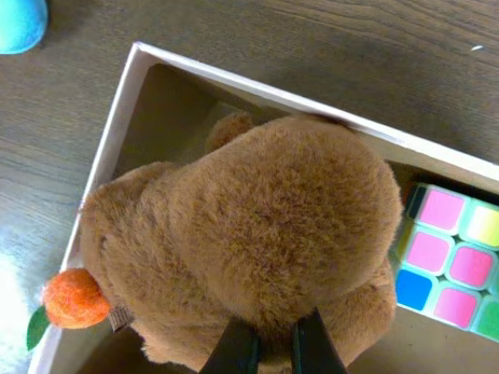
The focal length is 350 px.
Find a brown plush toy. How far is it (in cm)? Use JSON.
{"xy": [243, 235], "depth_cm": 8.1}
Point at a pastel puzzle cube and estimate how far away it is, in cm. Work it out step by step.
Location: (437, 205)
Opposite edges: (430, 226), (443, 189)
Apparent size = √((443 - 430)² + (226 - 189)²) = 39 px
Physical size ≈ 1.7 cm
Depth = focal length × physical size / apparent size = 350 × 1.7 / 39 = 15.3 cm
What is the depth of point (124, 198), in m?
0.101
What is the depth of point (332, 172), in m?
0.084
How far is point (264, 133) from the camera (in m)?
0.093
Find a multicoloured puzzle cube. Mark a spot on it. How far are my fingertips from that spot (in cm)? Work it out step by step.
Where the fingertips would meet: at (264, 314), depth ≈ 9.5 cm
Multicoloured puzzle cube: at (475, 248), depth ≈ 15.0 cm
Forward = object depth - fingertip depth = 15.0 - 9.5 = 5.5 cm
Right of the fingertips ≈ 9.1 cm
Down from the fingertips ≈ -0.8 cm
Total distance = √(forward² + right² + down²) = √(5.5² + 9.1² + (-0.8)²) = 10.7 cm
